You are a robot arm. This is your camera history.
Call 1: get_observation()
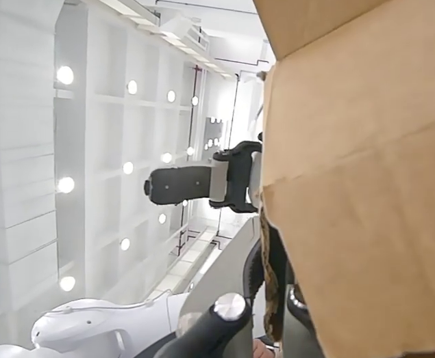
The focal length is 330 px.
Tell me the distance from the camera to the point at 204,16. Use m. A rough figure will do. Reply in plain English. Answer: Along the camera's viewing axis, the point at 204,16 is 5.2 m out.
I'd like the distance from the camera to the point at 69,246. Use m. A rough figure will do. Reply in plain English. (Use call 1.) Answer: The camera sees the point at 69,246 at a depth of 4.9 m.
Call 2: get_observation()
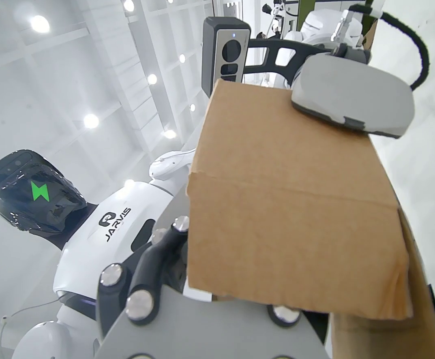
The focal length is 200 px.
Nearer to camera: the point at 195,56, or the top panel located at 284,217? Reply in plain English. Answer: Of the point at 195,56 and the top panel located at 284,217, the shallower in depth is the top panel located at 284,217.
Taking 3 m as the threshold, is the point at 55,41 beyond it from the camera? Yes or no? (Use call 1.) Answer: yes
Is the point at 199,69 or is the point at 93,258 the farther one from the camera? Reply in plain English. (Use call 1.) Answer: Comparing how far the point at 199,69 and the point at 93,258 are from the camera, the farther is the point at 199,69.
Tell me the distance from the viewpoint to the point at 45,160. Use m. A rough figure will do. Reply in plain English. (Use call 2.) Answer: The camera is separated from the point at 45,160 by 0.5 m.
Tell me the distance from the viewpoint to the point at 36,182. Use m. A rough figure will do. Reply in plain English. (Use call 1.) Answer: The camera depth at the point at 36,182 is 4.5 m.
